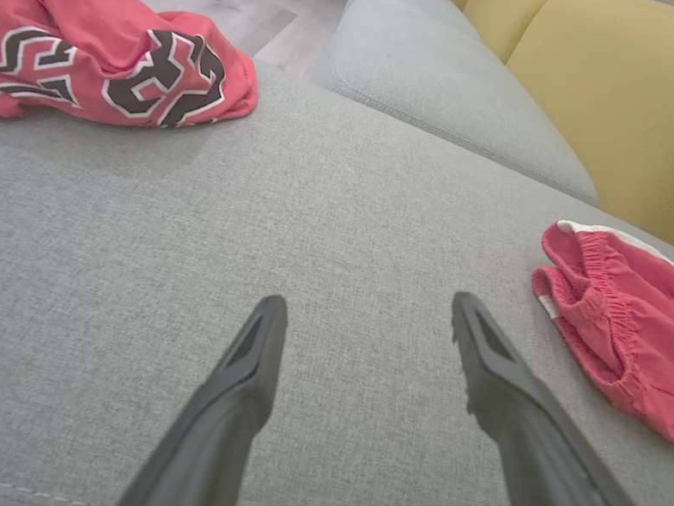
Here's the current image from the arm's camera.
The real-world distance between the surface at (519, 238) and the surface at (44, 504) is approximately 0.346 m.
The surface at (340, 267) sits 0.252 m from the camera.
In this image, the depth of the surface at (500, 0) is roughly 1.836 m.
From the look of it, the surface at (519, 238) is 0.351 m from the camera.
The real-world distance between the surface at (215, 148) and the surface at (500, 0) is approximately 2.034 m.
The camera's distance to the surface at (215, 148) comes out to 0.295 m.
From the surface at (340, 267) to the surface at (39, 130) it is 0.193 m.
